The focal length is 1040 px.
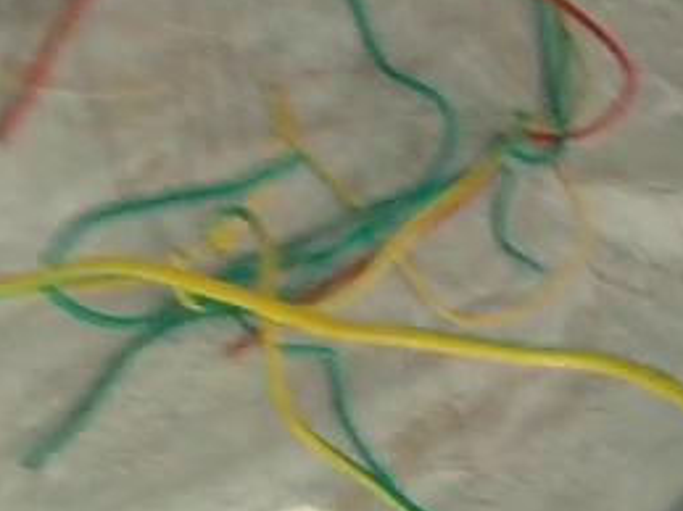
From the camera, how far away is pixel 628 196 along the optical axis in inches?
15.62

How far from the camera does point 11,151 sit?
0.889ft

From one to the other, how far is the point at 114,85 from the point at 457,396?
14.9 cm

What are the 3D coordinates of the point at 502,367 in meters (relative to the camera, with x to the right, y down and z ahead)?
(0.055, 0.038, 0.357)

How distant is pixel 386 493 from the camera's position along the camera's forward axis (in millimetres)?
324

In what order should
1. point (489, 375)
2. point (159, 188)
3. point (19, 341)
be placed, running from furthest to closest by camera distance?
point (489, 375), point (159, 188), point (19, 341)

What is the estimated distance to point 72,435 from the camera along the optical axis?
277 mm

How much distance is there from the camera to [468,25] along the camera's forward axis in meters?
0.358

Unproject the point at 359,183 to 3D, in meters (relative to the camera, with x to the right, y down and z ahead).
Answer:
(0.006, -0.023, 0.329)

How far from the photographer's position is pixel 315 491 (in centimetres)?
31.4

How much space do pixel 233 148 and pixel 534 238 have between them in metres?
0.121

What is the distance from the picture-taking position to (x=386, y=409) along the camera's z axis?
0.330 meters

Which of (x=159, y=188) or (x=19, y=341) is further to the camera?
(x=159, y=188)

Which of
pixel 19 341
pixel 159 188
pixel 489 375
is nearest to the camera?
pixel 19 341

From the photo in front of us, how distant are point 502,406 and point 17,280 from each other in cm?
16.8

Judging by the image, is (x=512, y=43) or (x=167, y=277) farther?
(x=512, y=43)

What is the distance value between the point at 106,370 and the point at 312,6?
0.128m

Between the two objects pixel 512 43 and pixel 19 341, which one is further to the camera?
pixel 512 43

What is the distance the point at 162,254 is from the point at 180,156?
0.093ft

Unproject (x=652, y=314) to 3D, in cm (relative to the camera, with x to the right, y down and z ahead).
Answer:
(12.0, 2.3, 39.9)

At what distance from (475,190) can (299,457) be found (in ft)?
0.355

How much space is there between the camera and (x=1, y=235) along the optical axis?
26.9 cm

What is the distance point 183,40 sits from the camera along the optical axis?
0.980ft
